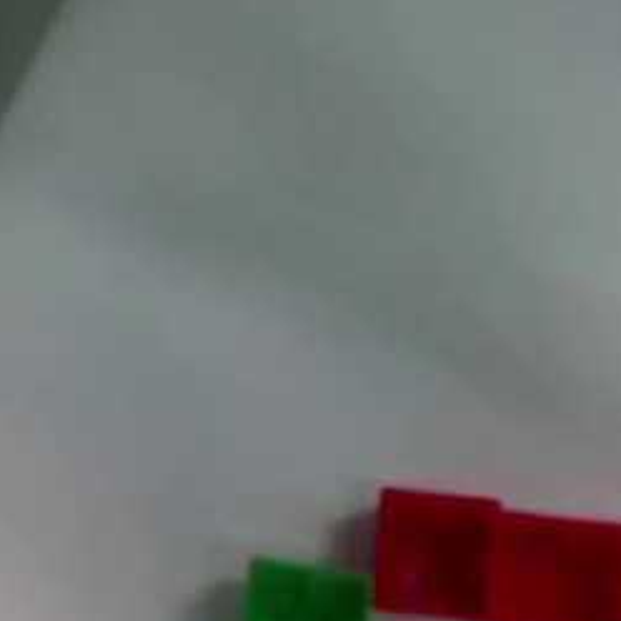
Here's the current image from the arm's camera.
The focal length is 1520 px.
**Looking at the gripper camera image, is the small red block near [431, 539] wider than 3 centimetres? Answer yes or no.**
no

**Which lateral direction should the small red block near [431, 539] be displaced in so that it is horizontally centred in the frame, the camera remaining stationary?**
left

